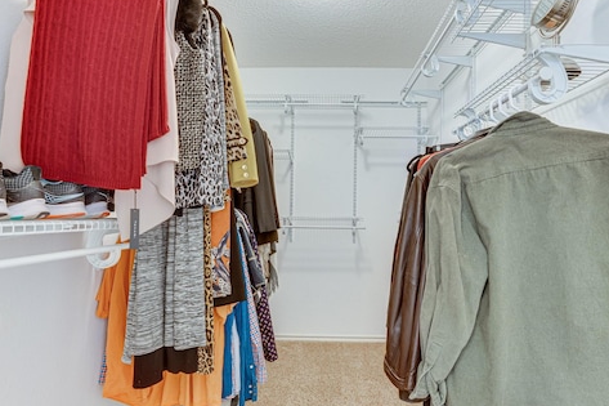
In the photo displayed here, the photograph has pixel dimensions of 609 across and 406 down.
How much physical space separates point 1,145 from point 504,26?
2004 mm

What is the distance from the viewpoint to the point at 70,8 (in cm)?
79

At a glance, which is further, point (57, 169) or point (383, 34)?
point (383, 34)

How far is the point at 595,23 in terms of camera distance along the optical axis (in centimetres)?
108

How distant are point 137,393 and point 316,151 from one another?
209 centimetres

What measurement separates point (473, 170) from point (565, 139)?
0.23m

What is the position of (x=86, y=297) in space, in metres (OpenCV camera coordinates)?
(-0.83, 0.36, 1.31)

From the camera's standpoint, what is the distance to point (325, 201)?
2.83 m

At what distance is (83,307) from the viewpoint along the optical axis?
130cm

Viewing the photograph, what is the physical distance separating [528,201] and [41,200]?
3.71 feet

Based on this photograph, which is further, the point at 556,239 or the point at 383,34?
the point at 383,34

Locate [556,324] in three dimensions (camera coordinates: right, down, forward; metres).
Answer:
(0.61, 0.29, 0.76)

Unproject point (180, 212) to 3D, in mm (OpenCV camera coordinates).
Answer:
(-380, 29, 1048)

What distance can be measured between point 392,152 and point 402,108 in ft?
1.24

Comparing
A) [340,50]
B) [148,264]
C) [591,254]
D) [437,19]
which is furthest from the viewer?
[340,50]

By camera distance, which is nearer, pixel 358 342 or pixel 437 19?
pixel 437 19

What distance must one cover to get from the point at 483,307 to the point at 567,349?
0.19 meters

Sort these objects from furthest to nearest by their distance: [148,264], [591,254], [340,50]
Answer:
[340,50], [148,264], [591,254]

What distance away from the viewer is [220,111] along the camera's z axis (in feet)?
3.49

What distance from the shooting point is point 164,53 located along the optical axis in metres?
0.84

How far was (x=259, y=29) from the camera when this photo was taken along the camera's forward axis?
2285mm

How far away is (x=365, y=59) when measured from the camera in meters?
2.68

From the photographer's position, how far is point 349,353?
2520 mm
